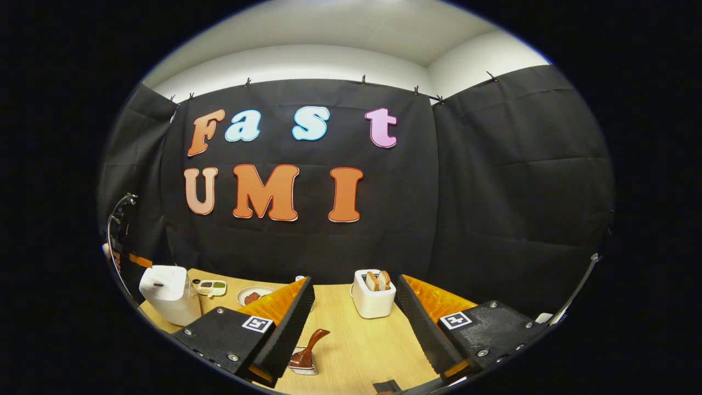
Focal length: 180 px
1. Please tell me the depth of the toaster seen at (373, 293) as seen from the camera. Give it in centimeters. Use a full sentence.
The toaster seen at (373, 293) lies at roughly 49.0 cm from the camera.
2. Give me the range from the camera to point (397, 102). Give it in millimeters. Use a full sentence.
In this image, the depth of point (397, 102) is roughly 889 mm.
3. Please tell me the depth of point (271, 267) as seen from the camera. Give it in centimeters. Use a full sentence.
The distance from the camera to point (271, 267) is 81.6 cm.
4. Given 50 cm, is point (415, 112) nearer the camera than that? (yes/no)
No.
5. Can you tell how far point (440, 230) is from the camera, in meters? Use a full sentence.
The estimated depth of point (440, 230) from the camera is 0.869 m.
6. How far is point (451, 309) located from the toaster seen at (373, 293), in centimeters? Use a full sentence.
A straight line from point (451, 309) to the toaster seen at (373, 293) would be 49.2 cm long.
